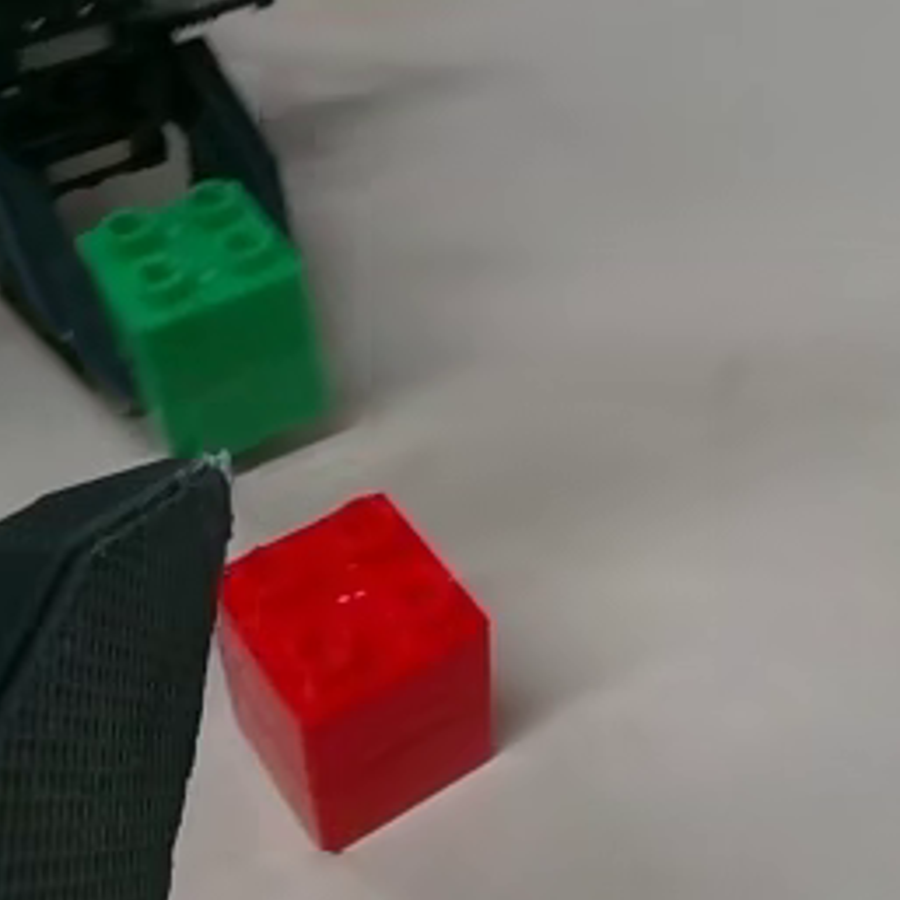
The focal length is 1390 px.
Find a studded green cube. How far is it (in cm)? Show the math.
Location: (201, 285)
Endpoints: (168, 203), (266, 439)
Size in pixels = √((266 − 168)² + (439 − 203)²) = 256 px
Physical size ≈ 4.7 cm
Distance = focal length × physical size ÷ size in pixels = 1390 × 4.7 ÷ 256 = 25.5 cm
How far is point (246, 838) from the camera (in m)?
0.203
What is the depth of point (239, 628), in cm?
19.5
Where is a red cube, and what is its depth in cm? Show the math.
Location: (358, 663)
Endpoints: (282, 540), (436, 791)
Size in pixels = √((436 − 282)² + (791 − 540)²) = 294 px
Physical size ≈ 4.4 cm
Distance = focal length × physical size ÷ size in pixels = 1390 × 4.4 ÷ 294 = 20.8 cm
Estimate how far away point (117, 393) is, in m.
0.259
